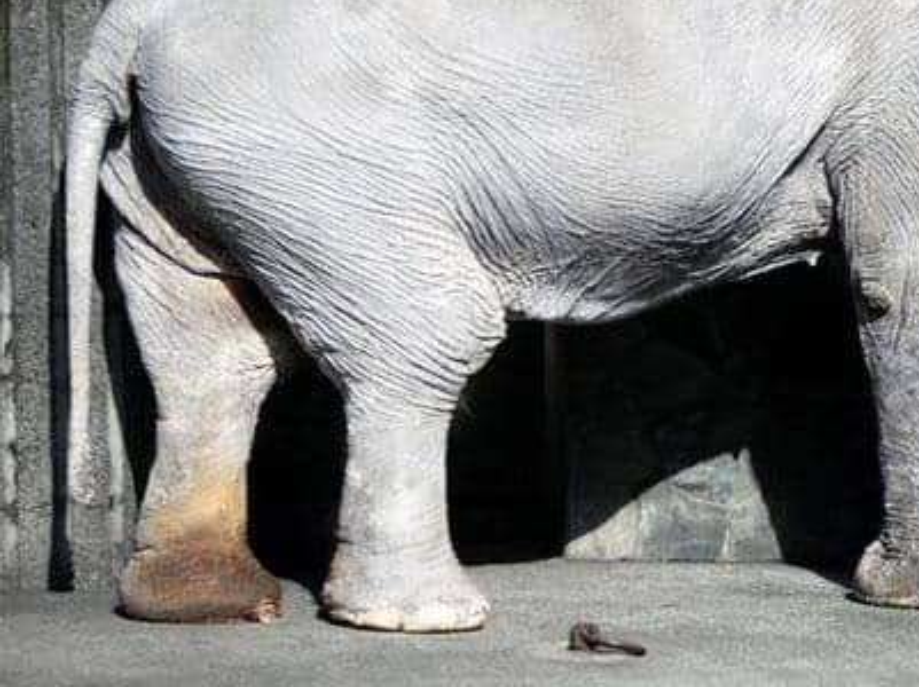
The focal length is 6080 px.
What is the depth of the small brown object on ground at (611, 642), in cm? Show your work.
Opposite edges: (566, 639), (647, 648)
Actual size ≈ 19.9 cm
Apparent size = √((647 - 566)² + (648 - 639)²) = 81 px
Distance from the camera = focal length × actual size / apparent size = 6080 × 19.9 / 81 = 1493.7 cm
